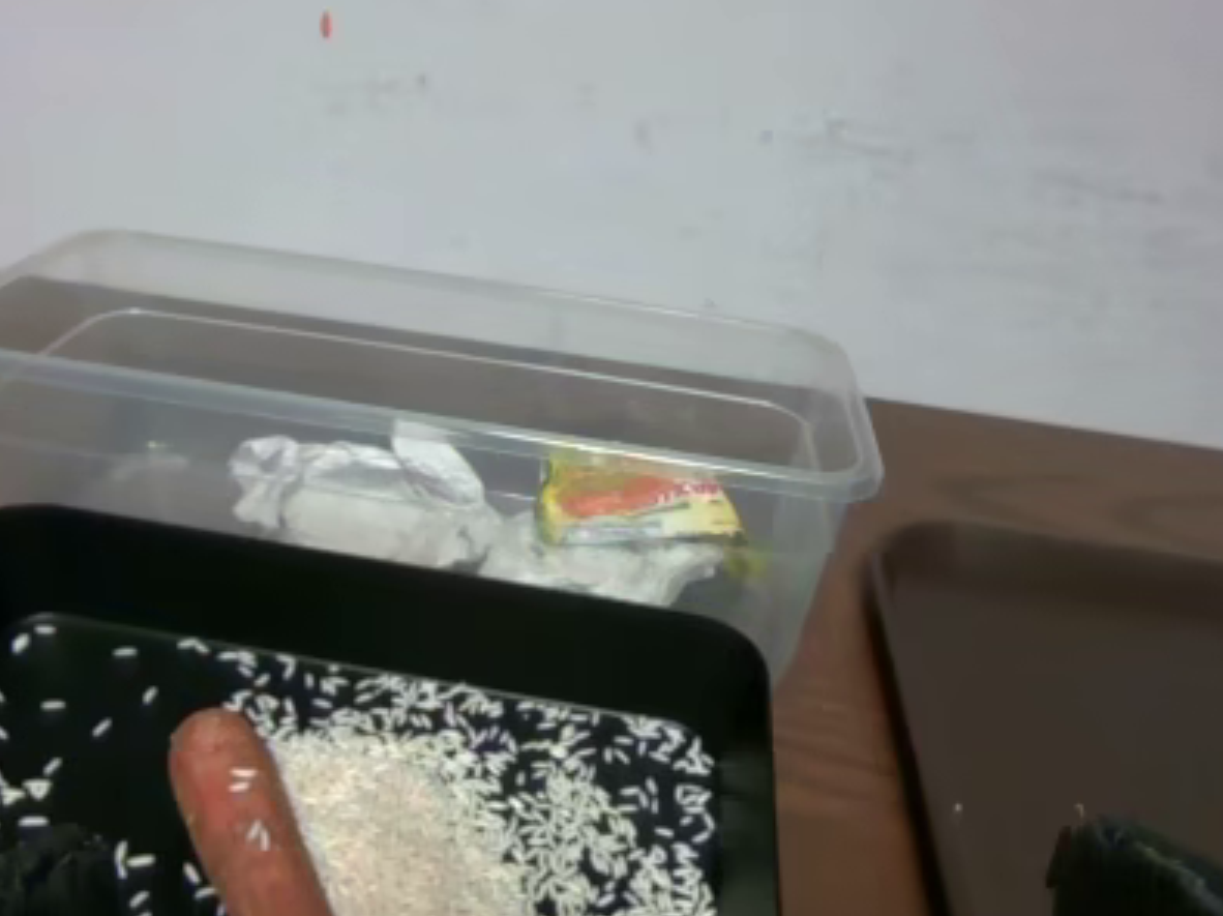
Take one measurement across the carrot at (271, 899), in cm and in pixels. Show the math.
Physical size ~ 2.1 cm
Endpoints: (231, 915), (314, 882)
Apparent size = sqrt((314 - 231)**2 + (915 - 882)**2) = 89 px
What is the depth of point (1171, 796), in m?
0.35
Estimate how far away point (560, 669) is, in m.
0.35
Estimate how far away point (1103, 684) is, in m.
0.40
